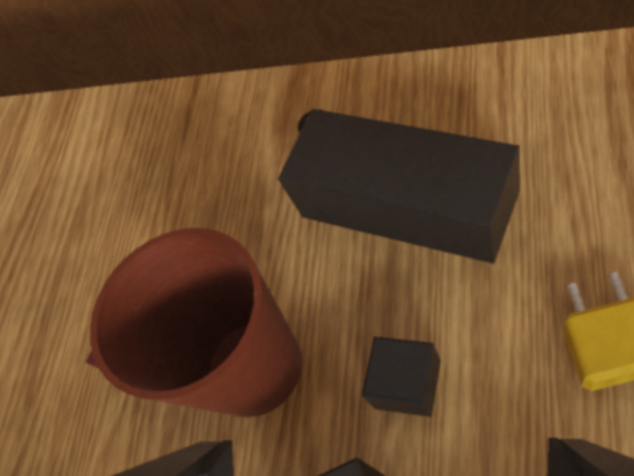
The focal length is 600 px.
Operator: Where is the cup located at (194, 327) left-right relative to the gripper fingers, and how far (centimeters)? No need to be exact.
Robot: 9 cm left, more or less.
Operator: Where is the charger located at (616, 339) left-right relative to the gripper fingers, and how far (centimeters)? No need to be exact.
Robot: 9 cm right, more or less.
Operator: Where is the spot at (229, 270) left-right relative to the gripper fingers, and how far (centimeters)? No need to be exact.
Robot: 7 cm left, more or less.
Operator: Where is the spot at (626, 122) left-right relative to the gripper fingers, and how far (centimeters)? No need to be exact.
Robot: 12 cm right, more or less.
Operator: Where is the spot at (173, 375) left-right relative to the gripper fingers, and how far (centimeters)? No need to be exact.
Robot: 10 cm left, more or less.
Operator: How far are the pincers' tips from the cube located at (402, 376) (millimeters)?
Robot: Close to 102 mm.
